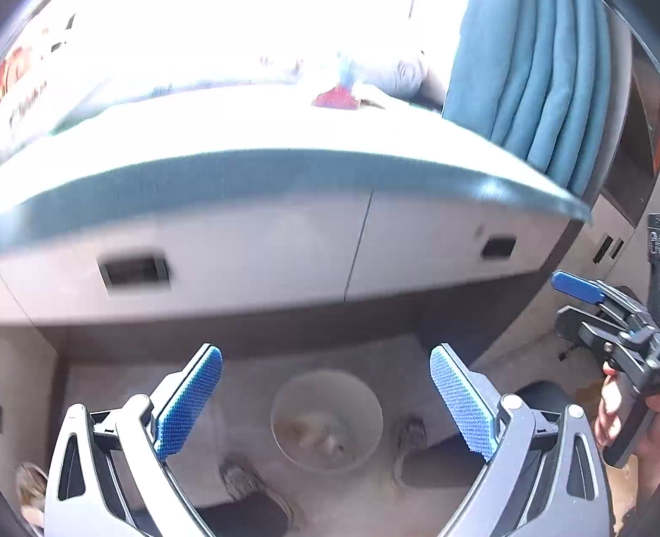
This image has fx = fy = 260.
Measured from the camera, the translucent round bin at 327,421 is 65.1 cm away.
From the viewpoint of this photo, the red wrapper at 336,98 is 25.8 cm away.
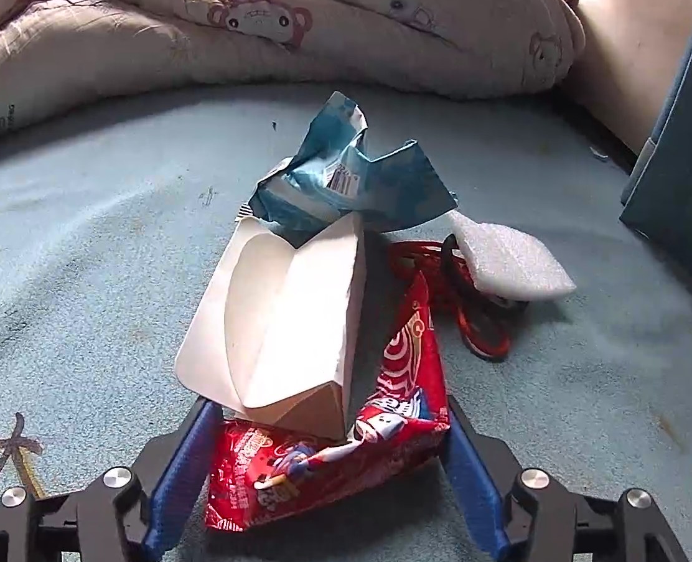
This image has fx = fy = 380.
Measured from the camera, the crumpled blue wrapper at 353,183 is 13.7 cm away.
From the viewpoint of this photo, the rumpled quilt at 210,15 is 30.3 cm away.
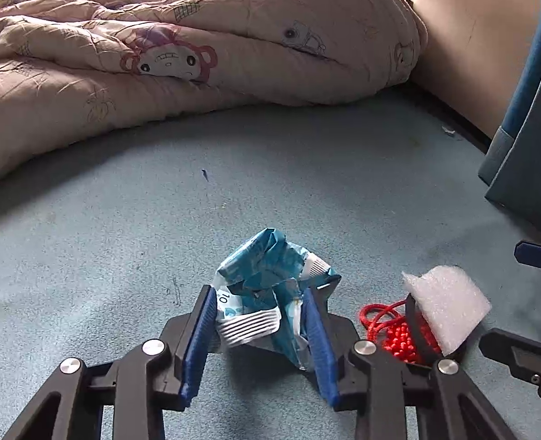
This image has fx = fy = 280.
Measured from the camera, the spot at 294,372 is 12.5 cm away.
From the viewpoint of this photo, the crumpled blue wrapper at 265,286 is 12.2 cm away.
